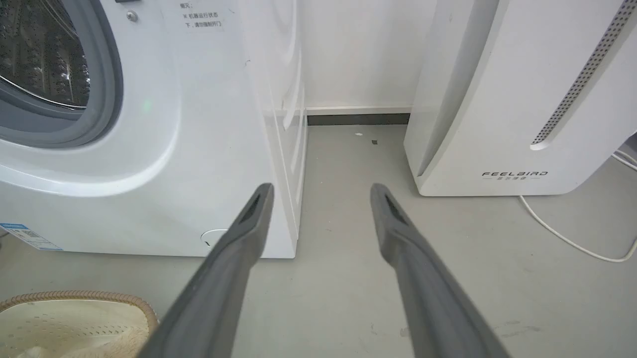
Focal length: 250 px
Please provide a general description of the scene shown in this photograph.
A white front-loading washing machine stands on the left and a white appliance lettered FEELBIRD stands on the right, both on a plain grey floor. Two dark gripper fingers extend into the view from the bottom, and part of a cream basket is visible at the lower left. A white cable lies on the floor at the right.

So how far is the washing machine located at (174, 149) from the plain white appliance lettered FEELBIRD located at (497, 100)?
Close to 49.5 centimetres.

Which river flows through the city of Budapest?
The Danube

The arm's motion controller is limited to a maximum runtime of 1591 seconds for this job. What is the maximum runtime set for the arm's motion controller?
The maximum runtime is 1591 seconds.

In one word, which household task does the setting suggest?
Laundry

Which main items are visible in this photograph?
Washing machine, FEELBIRD appliance, basket, white cable, gripper fingers

Tell me how far into the scene the plain white appliance lettered FEELBIRD located at (497, 100) sits, measured from the camera.
Maybe 40.1 centimetres.

